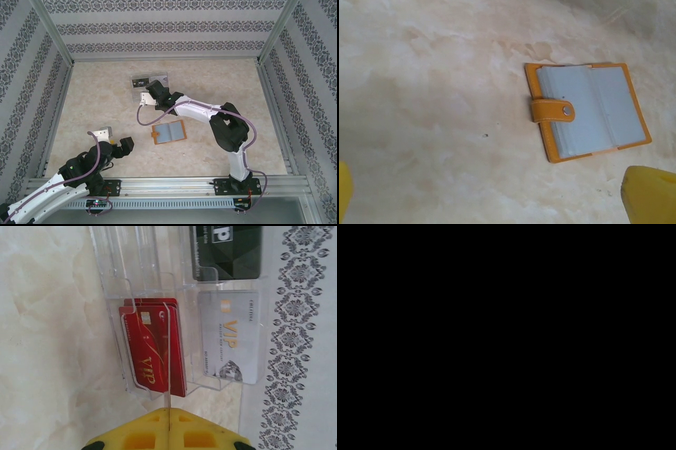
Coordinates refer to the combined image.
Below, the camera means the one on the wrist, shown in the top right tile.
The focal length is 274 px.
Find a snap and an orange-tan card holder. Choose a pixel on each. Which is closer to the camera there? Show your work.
Snap: at (566, 111), depth ≈ 26.2 cm
Orange-tan card holder: at (590, 111), depth ≈ 29.6 cm
Depths: 26.2 < 29.6
Answer: snap
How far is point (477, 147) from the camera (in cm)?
22.9
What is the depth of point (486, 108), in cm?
24.8
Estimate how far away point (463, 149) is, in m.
0.222
